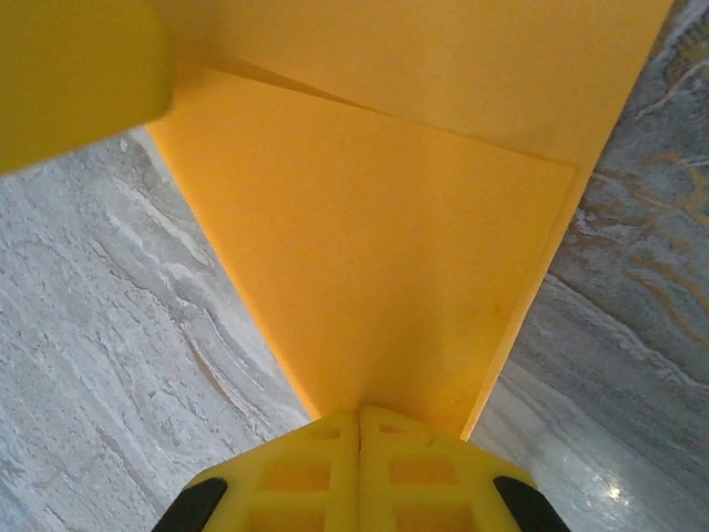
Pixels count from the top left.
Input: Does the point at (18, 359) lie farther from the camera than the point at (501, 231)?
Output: yes
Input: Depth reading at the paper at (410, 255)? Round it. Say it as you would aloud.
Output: eight centimetres
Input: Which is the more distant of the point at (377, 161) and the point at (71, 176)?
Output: the point at (71, 176)
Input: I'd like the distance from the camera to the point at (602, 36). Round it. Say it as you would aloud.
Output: six centimetres
